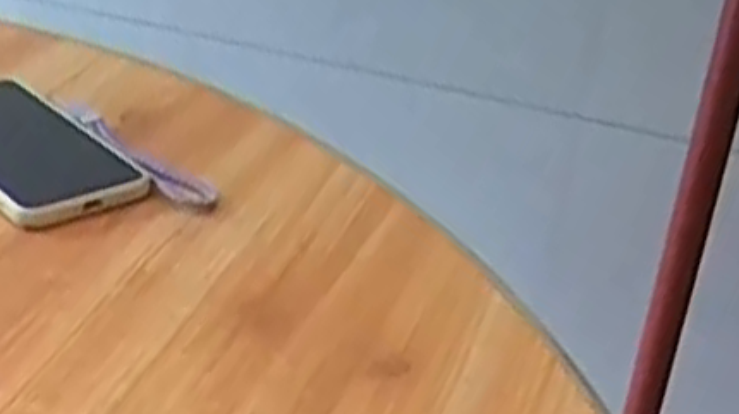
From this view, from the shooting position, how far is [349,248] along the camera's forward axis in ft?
1.926

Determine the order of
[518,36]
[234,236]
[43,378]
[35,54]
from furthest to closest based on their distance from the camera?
[518,36] > [35,54] > [234,236] > [43,378]

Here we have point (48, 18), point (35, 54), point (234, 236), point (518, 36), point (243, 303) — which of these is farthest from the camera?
point (48, 18)

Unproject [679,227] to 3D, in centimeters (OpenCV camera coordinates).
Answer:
(23.0, 1.6, 89.2)

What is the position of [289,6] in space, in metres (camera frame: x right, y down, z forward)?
(-0.093, -0.234, 1.374)

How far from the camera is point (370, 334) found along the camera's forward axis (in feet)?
1.722

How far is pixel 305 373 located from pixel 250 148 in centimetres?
21.1

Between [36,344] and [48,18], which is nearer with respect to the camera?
[36,344]

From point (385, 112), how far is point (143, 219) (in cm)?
89.6

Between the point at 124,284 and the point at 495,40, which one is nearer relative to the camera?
the point at 124,284

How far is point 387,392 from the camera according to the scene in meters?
0.491

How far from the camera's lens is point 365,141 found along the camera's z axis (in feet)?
5.130

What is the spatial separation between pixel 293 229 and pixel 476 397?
5.98 inches

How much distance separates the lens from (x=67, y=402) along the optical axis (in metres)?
0.462

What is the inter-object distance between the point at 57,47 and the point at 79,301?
0.325 m

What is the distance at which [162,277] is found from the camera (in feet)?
1.795

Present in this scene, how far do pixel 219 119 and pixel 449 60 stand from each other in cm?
64.0

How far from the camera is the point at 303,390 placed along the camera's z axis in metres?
0.489

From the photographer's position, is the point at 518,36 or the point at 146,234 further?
the point at 518,36

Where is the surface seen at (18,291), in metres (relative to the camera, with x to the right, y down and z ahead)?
(-0.161, 0.039, 0.531)

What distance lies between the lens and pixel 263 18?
142.0 cm

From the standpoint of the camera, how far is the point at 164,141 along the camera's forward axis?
68.3 centimetres

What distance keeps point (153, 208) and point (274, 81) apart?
0.923 metres
